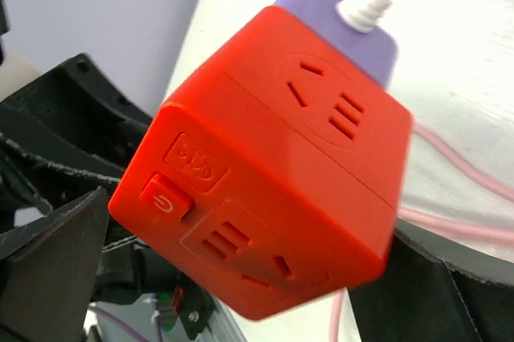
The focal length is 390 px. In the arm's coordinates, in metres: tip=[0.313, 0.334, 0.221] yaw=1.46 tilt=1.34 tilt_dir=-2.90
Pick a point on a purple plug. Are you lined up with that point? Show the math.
Purple plug: pixel (328, 24)
Spot straight below the gripper: (464, 225)
Gap right in the image: about 0.059 m (measured in the arm's xy plane; from this camera angle, the point appears left of the landing spot)
Gap up in the image: about 0.044 m
Image right, in the arm's axes = (cos(yaw), sin(yaw)) = (cos(1.46), sin(1.46)) = (0.111, 0.994)
Image up, in the arm's axes = (-sin(yaw), cos(yaw)) = (-0.994, 0.111)
Move = gap right * image right + gap up * image up = 0.059 * (0.111, 0.994) + 0.044 * (-0.994, 0.111) = (-0.037, 0.064) m
Goal = tip + move = (0.313, 0.334) + (-0.037, 0.064) = (0.276, 0.398) m
Distance to move = sqrt((-0.037)^2 + 0.064^2) = 0.074 m
Lined up (within 0.02 m)? 0.074 >= 0.02, so no
